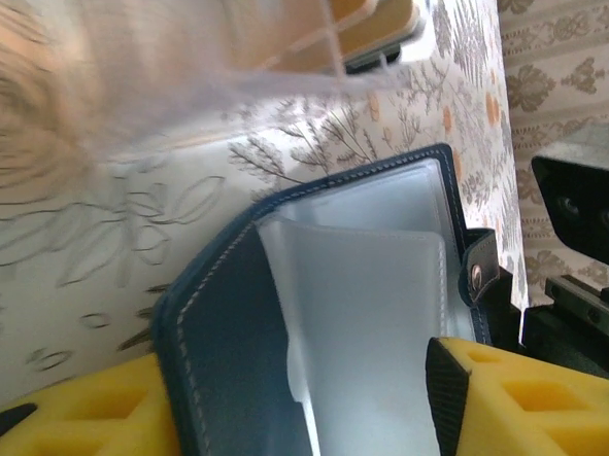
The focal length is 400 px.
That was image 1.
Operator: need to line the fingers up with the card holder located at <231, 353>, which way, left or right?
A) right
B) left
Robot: B
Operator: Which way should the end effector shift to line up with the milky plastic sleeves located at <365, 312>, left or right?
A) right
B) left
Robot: A
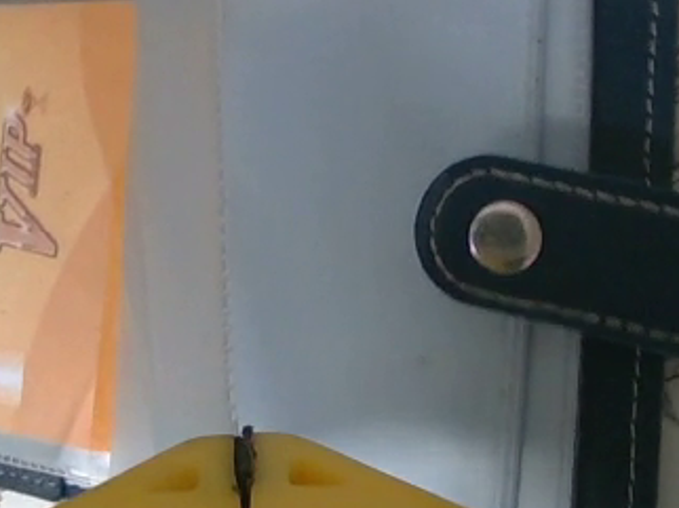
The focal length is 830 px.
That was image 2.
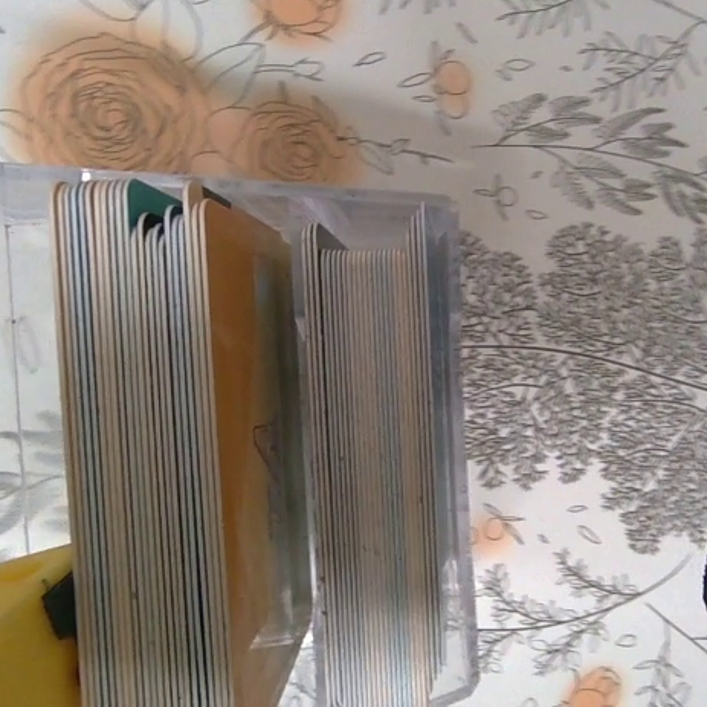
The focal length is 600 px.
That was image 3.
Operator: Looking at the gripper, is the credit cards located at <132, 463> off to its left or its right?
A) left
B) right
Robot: A
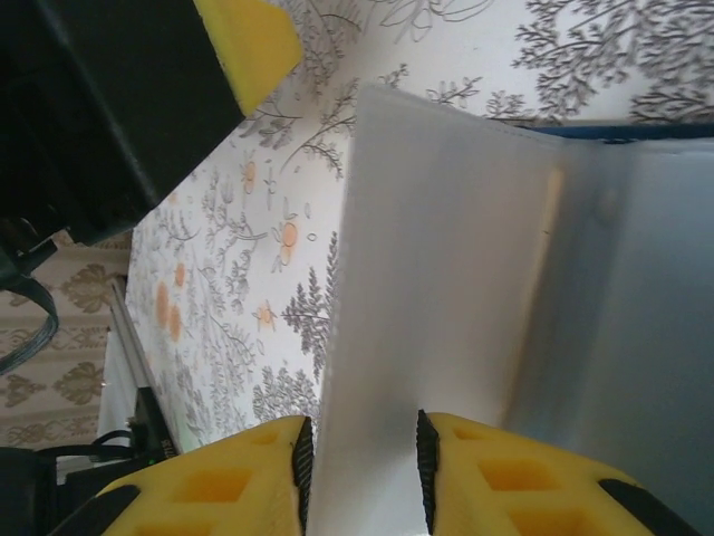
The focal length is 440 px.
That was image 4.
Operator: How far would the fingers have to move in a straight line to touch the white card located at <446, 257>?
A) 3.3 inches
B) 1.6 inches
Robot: B
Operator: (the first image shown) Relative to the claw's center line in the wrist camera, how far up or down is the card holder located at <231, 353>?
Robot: up: 0.2 inches
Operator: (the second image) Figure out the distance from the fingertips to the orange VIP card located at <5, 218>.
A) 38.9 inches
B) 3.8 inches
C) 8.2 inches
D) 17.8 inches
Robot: B
